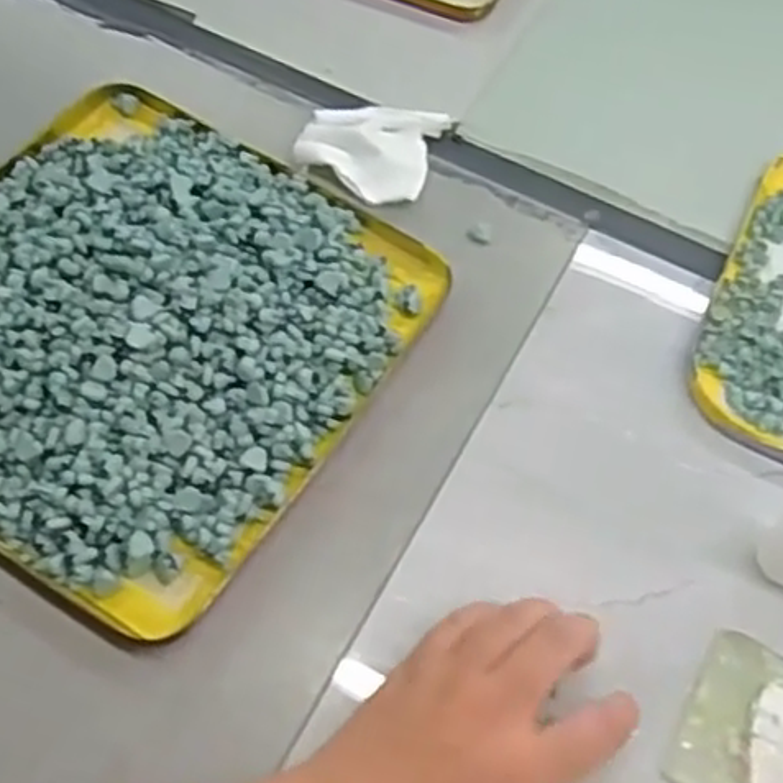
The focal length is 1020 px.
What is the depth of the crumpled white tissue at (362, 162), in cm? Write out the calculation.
Edge pixels: (293, 146), (428, 162)
Actual span: about 7.7 cm
Span in the image = sqrt((428 - 293)^2 + (162 - 146)^2) = 136 px
Distance = focal length * actual span / span in the image = 1020 * 7.7 / 136 = 57.8 cm
